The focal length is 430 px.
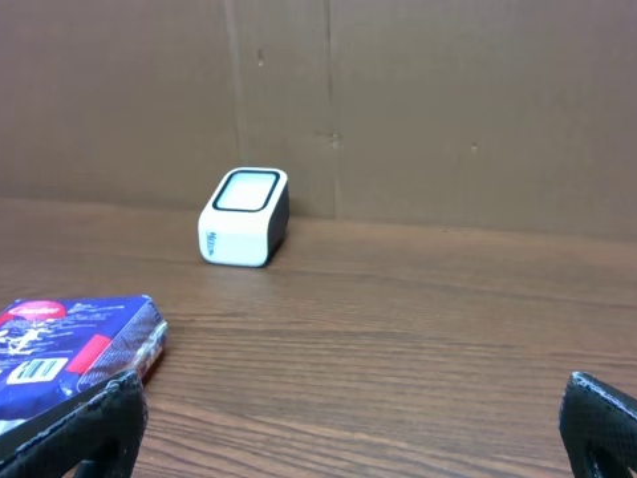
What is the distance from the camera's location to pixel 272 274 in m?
0.518

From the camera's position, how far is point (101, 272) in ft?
1.776

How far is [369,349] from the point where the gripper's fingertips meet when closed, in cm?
30.0

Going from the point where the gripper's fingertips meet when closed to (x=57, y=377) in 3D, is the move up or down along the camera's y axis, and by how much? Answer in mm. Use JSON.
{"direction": "down", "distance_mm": 55}

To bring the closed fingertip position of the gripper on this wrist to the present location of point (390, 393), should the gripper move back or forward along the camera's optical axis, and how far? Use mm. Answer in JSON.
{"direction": "forward", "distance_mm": 241}

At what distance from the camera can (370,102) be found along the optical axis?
1.895 feet

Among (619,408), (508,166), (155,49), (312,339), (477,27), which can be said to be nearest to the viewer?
(619,408)

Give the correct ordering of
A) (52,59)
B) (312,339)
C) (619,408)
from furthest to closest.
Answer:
(52,59) > (312,339) > (619,408)

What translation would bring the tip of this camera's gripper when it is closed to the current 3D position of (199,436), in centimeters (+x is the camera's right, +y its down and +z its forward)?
(-9.1, 10.6, 21.8)

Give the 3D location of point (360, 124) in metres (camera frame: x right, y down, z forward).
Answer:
(0.059, -0.159, 0.594)

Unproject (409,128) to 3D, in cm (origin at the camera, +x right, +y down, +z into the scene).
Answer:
(12.4, -15.1, 57.7)

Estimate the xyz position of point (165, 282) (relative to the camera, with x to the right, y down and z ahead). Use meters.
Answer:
(-0.176, 0.050, 0.512)

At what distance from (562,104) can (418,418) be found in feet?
1.399

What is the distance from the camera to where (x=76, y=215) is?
0.727 metres

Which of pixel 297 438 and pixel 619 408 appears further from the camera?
pixel 297 438

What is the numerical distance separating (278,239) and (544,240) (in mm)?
357

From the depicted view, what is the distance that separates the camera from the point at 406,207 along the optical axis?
623 mm

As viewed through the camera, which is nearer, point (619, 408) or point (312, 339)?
point (619, 408)

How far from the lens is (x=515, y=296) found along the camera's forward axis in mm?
445

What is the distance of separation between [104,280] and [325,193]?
12.41 inches

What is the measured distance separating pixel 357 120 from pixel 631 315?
399mm

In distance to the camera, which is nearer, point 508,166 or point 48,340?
point 48,340

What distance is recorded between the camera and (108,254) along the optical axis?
0.587 meters

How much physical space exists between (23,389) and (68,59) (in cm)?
58.5

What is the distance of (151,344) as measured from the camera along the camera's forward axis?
35.5cm

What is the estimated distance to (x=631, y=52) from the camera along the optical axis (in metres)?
0.468

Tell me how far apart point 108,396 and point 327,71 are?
0.558 meters
